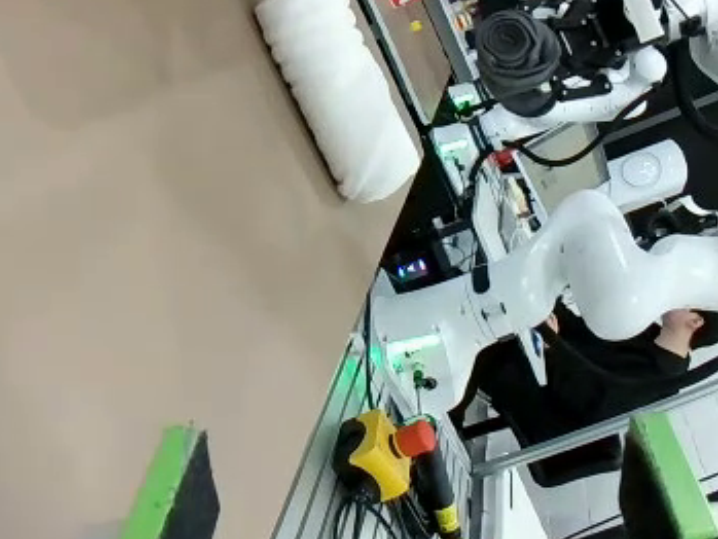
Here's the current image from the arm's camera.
Give me the range from the camera to the point at (509, 241). Round it. Approximately 98 inches.
If I'm looking through this camera, how far away is the point at (140, 110)? Round it. Approximately 16 inches.
Of the point at (264, 147) and the point at (268, 369), which one is farther from the camera? The point at (264, 147).
Is the point at (352, 40) in excess of 40 inches from the lens? Return a boolean. False
Checking: how far is the point at (303, 400) from my camera right now? Round it. Approximately 18 inches.
Find the distance between the point at (714, 468) and the camera. Round it. Approximately 111 inches.
So how far is the point at (714, 468) from the point at (352, 40)? Round it. Approximately 112 inches.
